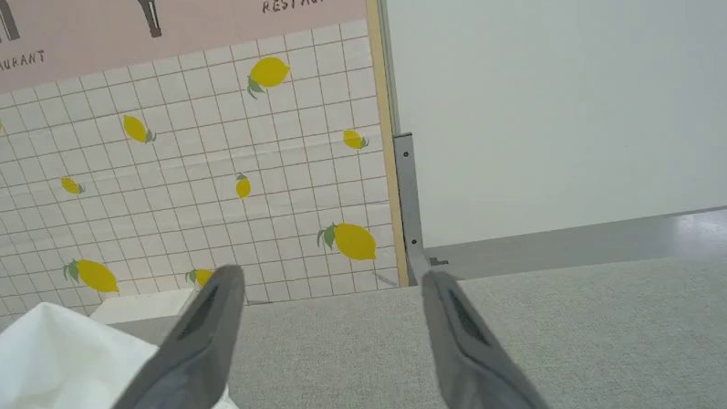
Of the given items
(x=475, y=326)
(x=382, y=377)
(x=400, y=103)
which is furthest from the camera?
(x=400, y=103)

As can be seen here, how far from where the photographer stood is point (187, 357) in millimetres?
78

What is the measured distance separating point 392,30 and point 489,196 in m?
0.44

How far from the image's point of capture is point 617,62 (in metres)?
1.02

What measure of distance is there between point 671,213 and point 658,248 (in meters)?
0.09

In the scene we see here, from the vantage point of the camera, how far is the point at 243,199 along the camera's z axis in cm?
90.8

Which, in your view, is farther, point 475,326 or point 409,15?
point 409,15

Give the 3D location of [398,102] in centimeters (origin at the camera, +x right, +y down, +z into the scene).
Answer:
(7.5, -22.2, 102.7)

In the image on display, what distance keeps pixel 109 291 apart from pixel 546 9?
1.13 meters

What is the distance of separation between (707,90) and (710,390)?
100.0 cm

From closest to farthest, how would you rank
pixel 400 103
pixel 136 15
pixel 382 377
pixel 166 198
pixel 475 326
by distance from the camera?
pixel 475 326 → pixel 382 377 → pixel 136 15 → pixel 166 198 → pixel 400 103

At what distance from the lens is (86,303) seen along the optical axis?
97.9 centimetres

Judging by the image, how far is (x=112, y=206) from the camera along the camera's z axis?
0.91m

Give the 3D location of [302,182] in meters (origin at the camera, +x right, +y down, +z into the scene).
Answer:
(-0.122, -0.043, 0.900)

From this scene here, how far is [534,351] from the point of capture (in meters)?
0.32

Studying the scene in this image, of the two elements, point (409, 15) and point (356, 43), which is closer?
point (356, 43)

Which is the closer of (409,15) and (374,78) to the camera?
(374,78)

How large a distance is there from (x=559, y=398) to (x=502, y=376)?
0.24 meters

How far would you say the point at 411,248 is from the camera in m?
1.11

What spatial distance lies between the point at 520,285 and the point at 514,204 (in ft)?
2.41

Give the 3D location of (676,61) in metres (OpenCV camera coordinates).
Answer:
(0.656, -0.298, 1.022)

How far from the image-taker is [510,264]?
3.839ft

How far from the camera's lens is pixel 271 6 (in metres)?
0.80
